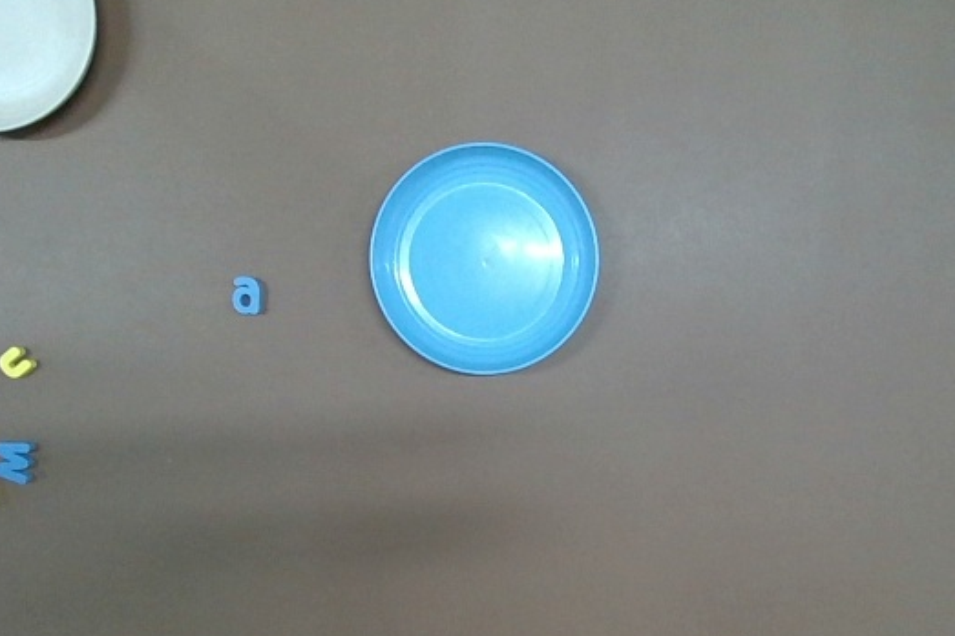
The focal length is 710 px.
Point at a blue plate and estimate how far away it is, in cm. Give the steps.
Pixel: (482, 236)
Opposite edges: (484, 143), (484, 373)
Apparent size = 373 − 143 = 230 px
True size ≈ 19.9 cm
Distance from the camera = focal length × true size ÷ apparent size = 710 × 19.9 ÷ 230 = 61.4 cm
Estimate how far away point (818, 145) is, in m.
0.63
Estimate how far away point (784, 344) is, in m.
0.65
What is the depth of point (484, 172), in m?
0.62
